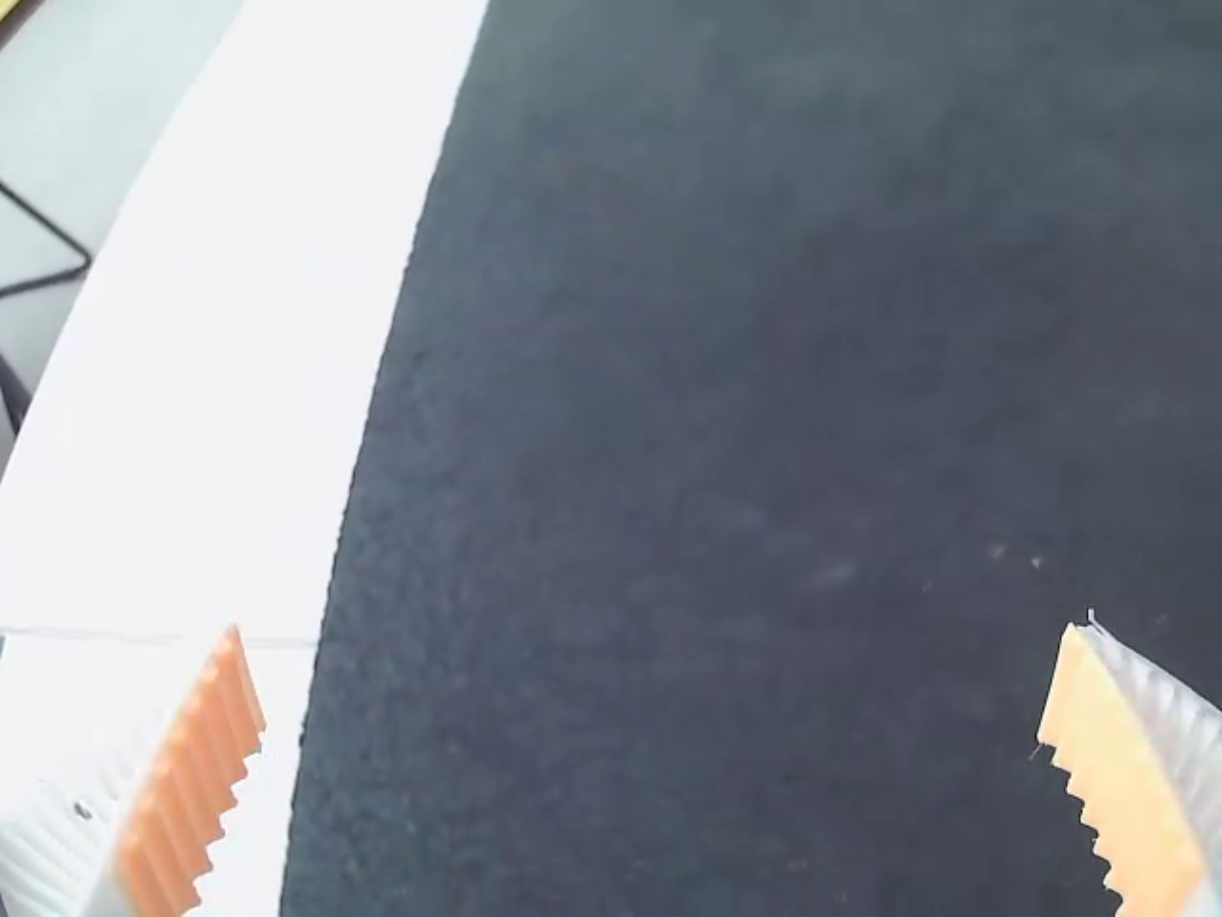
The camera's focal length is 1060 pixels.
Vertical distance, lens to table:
39 cm
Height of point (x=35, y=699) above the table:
0 cm
